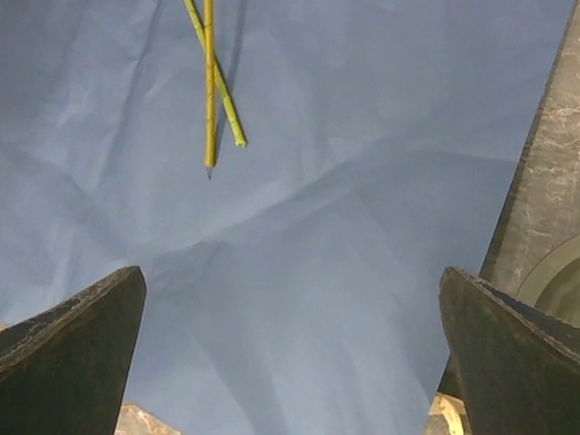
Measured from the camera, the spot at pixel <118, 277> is 134 millimeters away.
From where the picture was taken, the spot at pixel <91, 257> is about 386 millimeters away.
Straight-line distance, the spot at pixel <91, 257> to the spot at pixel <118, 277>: 272 millimeters.
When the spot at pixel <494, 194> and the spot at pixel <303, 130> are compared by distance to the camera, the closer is the spot at pixel <494, 194>.
